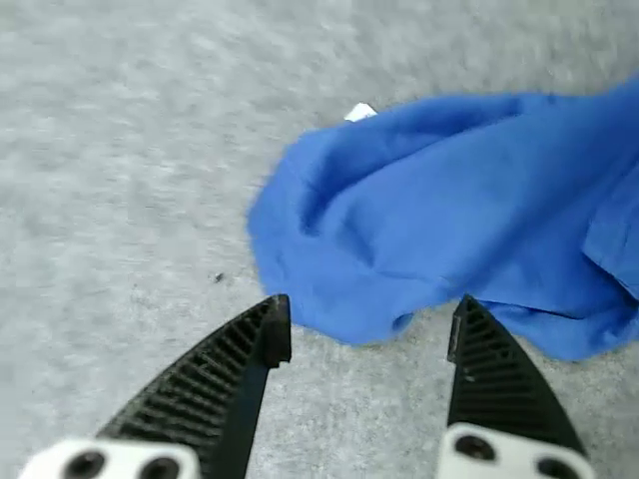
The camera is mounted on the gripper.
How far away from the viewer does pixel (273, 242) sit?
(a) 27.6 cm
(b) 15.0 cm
(a) 27.6 cm
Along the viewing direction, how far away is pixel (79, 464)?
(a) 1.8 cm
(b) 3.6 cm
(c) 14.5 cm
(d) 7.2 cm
(d) 7.2 cm
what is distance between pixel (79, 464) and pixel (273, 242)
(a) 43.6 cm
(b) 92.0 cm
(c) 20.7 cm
(c) 20.7 cm
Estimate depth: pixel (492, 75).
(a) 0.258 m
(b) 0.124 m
(a) 0.258 m
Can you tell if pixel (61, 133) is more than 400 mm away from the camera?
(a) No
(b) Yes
(a) No
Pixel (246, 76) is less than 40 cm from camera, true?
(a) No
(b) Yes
(b) Yes
